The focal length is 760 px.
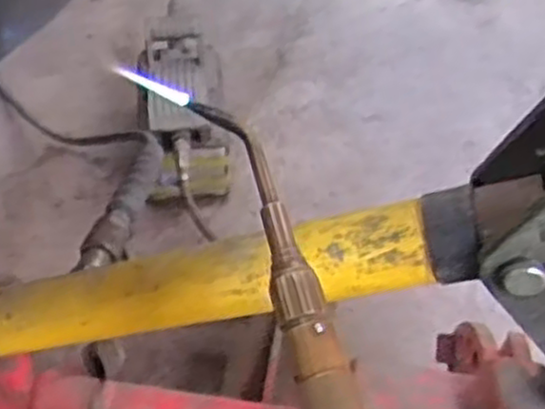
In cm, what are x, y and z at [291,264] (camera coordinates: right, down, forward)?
(0.9, 3.0, 37.2)

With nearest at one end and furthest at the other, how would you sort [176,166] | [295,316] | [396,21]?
[295,316] < [176,166] < [396,21]

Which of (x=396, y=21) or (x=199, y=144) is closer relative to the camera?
(x=199, y=144)

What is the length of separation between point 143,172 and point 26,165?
56.2 centimetres

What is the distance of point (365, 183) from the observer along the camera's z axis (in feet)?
3.869

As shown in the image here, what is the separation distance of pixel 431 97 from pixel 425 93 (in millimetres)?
27

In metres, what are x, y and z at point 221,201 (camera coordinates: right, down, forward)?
(-0.078, -0.005, 1.152)

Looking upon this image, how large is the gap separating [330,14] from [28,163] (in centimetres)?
61.7

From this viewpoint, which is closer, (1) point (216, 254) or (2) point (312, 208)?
(1) point (216, 254)

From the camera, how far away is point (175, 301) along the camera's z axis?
542 mm

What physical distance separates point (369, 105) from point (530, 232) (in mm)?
972

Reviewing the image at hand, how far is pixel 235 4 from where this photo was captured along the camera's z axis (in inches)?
64.02

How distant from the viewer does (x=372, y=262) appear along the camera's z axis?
1.556 feet

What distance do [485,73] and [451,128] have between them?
17.5 cm

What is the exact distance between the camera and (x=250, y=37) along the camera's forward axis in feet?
4.755

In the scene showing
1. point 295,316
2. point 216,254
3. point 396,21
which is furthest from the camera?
point 396,21

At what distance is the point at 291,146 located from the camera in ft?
4.446

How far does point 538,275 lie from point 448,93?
0.993 m

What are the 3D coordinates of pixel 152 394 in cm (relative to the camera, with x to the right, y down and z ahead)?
(-11.3, 17.9, 71.1)

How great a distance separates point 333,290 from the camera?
0.495 m

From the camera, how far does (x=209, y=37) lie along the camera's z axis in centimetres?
146.6

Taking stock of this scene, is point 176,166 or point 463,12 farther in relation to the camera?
point 463,12

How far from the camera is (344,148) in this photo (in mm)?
1303
